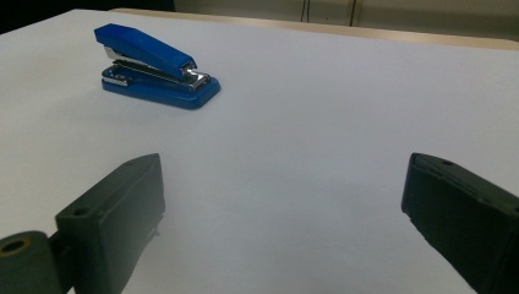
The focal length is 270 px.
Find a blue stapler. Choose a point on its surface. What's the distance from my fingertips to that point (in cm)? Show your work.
Where the fingertips would meet: pixel (280, 162), depth ≈ 11.2 cm
Blue stapler: pixel (152, 74), depth ≈ 26.6 cm
Forward = object depth − fingertip depth = 26.6 − 11.2 = 15.4 cm
Right of the fingertips ≈ -11.6 cm
Down from the fingertips ≈ -7.9 cm
Total distance = √(forward² + right² + down²) = √(15.4² + (-11.6)² + (-7.9)²) = 20.8 cm
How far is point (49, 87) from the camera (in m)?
0.305
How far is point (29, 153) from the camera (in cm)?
22.1
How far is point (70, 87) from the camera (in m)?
0.302
